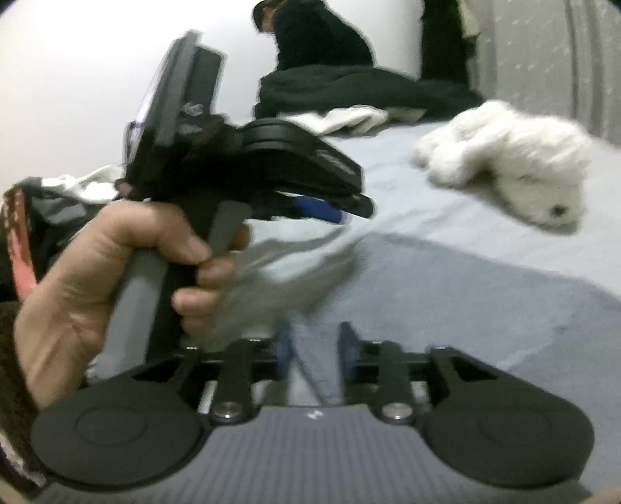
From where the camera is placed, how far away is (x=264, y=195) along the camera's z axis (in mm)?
162

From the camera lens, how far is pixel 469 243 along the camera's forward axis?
22.1cm

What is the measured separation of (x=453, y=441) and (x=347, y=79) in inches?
27.60

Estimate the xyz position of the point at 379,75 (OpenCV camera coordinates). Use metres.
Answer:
(0.158, -0.435, 0.577)

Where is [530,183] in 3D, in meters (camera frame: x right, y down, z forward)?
(0.217, -0.073, 0.220)

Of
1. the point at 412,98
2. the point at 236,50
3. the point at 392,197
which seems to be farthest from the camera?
the point at 236,50

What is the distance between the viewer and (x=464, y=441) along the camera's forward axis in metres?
0.042

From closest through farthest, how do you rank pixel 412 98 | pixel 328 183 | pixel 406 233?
pixel 328 183 < pixel 406 233 < pixel 412 98

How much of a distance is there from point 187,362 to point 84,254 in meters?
0.088

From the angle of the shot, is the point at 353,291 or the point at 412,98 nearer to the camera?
the point at 353,291

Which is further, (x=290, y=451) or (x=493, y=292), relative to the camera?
(x=493, y=292)

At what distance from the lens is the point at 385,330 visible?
164 mm

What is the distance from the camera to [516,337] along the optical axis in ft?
0.452

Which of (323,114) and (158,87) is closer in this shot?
(158,87)

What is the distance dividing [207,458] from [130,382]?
34 millimetres

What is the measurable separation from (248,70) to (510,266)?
60.48 inches

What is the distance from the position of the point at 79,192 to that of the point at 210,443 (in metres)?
0.437

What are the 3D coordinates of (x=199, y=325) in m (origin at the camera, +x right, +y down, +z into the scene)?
(-0.061, 0.037, 0.142)

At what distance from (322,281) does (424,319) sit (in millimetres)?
78

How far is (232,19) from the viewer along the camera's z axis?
1.083 m

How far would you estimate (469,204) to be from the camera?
0.273m

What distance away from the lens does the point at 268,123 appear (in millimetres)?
129

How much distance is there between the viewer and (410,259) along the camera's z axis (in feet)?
0.702
